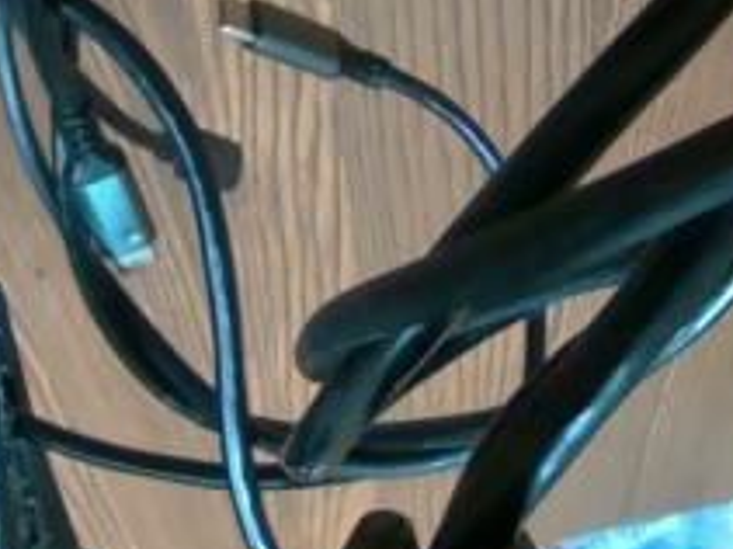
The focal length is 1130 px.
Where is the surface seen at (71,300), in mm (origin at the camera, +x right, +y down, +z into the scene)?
(-143, 12, 568)

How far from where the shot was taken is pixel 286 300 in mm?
603

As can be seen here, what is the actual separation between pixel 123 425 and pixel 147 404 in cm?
2.5

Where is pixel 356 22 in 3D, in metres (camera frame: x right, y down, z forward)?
(-0.004, -0.102, 0.452)

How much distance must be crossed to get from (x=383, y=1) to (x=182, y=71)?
0.283 feet

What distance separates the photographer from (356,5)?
1.460ft

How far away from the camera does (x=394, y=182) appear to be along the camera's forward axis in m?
0.540

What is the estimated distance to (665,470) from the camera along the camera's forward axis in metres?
0.887

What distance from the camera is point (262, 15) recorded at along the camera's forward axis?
1.436ft

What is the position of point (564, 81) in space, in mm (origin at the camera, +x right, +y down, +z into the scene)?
(90, -87, 501)

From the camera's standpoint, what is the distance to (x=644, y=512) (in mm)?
956

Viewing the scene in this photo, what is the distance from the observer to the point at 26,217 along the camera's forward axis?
513 mm

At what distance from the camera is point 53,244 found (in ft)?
1.743

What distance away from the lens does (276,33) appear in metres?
0.447

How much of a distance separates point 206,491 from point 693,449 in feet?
1.212
